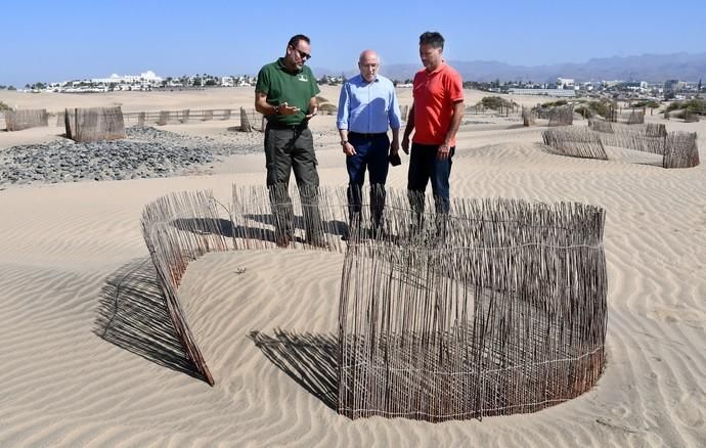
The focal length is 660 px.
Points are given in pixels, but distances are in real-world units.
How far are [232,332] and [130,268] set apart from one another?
6.67ft

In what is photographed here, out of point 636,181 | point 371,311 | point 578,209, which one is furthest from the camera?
point 636,181

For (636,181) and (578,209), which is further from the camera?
(636,181)

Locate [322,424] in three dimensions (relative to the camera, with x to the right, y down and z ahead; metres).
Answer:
(-0.16, 1.03, 3.41)

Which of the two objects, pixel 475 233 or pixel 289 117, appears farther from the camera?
pixel 289 117

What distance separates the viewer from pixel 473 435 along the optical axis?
133 inches

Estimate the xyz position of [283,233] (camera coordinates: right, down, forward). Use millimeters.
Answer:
(-653, 92, 6266)

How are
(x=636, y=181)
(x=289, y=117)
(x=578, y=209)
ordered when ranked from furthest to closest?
(x=636, y=181), (x=289, y=117), (x=578, y=209)

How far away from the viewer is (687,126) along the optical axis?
2648cm

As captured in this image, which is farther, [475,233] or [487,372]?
[475,233]

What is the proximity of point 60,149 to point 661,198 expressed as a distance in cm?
1450

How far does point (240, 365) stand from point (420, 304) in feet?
3.91

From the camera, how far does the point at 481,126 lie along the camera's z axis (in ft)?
101

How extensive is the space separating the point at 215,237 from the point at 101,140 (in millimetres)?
15702

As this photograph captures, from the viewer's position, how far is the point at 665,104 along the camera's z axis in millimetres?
53219

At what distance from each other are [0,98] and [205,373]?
6050cm

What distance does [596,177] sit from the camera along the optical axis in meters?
11.2

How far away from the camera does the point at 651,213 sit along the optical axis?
27.2ft

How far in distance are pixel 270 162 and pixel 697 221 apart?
5116 millimetres

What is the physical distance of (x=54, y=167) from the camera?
570 inches

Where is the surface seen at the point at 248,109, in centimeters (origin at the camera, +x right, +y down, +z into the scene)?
(-739, -804, 4672)

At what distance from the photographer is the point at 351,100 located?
20.4 feet

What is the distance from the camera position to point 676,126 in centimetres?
2653
